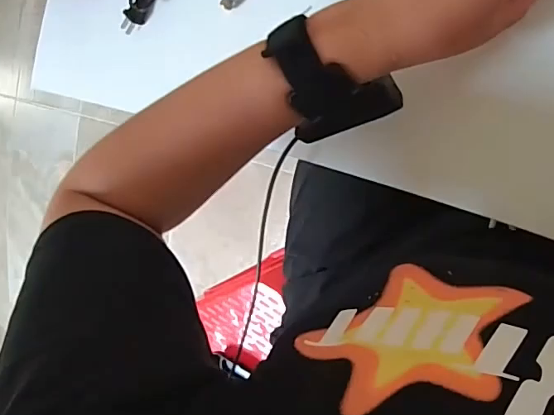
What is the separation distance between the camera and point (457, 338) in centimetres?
20.3

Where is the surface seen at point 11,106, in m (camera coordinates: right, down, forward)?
(-1.402, -0.540, 2.362)

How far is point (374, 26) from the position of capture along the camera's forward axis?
0.261 metres

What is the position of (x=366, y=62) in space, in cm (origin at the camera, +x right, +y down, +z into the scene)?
(4.5, -7.9, 26.6)

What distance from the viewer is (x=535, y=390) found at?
0.585ft

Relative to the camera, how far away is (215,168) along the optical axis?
0.310 metres

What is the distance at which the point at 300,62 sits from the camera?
0.891 feet

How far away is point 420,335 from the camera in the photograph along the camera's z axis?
209 mm

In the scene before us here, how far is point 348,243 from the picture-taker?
1.637 feet

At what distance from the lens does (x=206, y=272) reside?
5.013 ft

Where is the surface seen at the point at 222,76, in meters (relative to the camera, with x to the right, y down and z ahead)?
(-0.034, -0.076, 0.291)

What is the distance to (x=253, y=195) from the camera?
131.4 centimetres
